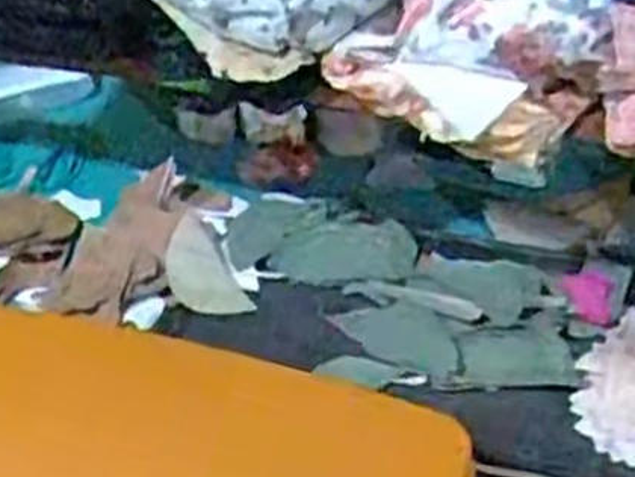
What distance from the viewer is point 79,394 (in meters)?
0.821

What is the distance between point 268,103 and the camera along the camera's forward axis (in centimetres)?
87.0

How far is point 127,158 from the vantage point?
4.261ft

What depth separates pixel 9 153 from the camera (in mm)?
1185

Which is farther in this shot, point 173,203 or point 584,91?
point 173,203

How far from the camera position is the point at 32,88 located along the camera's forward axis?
124.5 centimetres

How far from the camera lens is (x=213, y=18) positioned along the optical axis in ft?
2.657

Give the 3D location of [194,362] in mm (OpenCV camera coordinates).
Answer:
(-89, 90, 844)

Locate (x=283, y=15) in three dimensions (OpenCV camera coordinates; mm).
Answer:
(-23, -150, 771)

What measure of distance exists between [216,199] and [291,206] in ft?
0.236

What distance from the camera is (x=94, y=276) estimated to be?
3.442ft

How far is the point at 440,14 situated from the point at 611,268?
364 mm

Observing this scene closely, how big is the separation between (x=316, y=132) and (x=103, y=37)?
350mm

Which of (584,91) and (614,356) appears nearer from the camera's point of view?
(584,91)

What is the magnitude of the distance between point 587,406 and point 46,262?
0.518m

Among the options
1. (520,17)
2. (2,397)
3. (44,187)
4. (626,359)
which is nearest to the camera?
(520,17)

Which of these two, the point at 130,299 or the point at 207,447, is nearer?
the point at 207,447

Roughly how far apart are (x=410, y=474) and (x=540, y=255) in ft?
1.007

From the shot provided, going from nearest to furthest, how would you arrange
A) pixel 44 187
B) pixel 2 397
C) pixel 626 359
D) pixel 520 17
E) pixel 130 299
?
pixel 520 17, pixel 2 397, pixel 626 359, pixel 130 299, pixel 44 187

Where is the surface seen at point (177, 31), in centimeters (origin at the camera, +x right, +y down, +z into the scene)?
(-10.6, -15.6, 86.5)

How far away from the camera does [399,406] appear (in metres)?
0.823

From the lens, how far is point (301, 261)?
104.8 cm

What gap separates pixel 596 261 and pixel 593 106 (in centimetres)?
29.6
